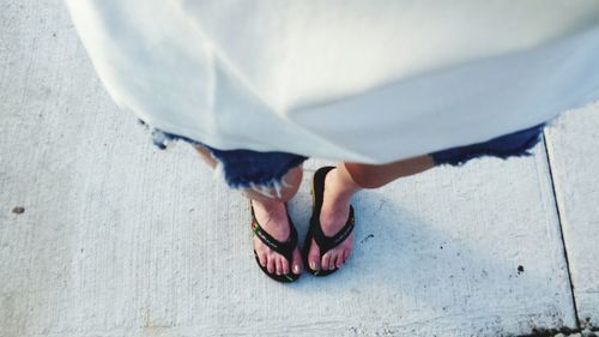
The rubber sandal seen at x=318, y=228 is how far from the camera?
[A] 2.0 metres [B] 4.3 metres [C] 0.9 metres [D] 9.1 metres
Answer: [A]
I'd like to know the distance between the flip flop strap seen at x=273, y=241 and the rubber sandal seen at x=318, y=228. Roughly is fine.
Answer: 0.1 metres
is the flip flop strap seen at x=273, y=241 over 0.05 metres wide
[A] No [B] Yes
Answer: [B]
